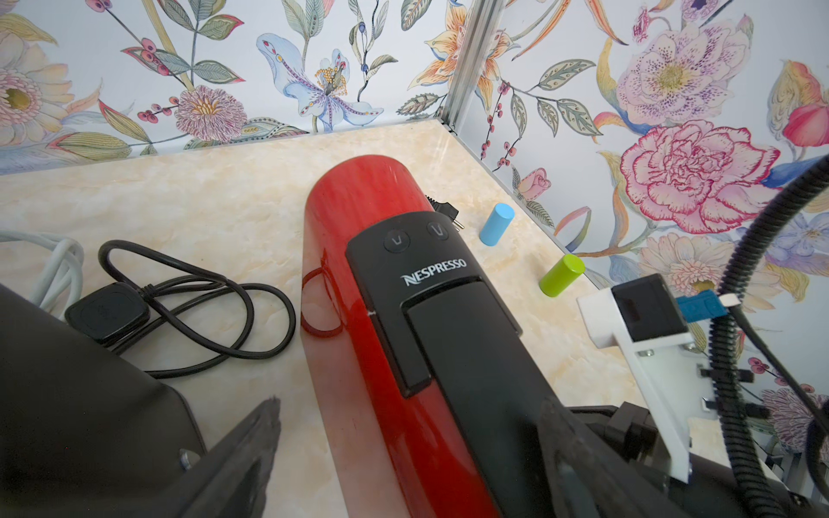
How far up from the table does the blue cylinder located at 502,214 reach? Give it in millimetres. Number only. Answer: 57
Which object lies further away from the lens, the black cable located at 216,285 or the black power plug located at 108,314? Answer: black cable
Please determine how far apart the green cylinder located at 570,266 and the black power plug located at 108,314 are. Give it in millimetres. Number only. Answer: 475
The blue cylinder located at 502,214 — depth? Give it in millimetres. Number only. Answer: 399
